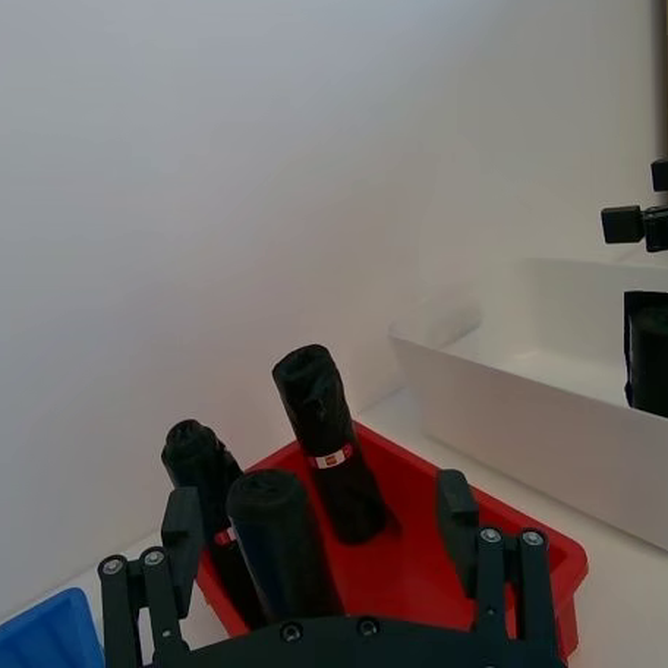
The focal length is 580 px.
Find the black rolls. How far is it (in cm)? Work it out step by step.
Pixel: (284, 544)
Opposite edges: (245, 559), (318, 535)
Apparent size = √((318 - 245)² + (559 - 535)²) = 77 px
Actual size ≈ 3.8 cm
Depth = focal length · actual size / apparent size = 580 · 3.8 / 77 = 28.6 cm
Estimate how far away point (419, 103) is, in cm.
60.2
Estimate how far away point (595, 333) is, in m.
0.565
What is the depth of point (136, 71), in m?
0.464
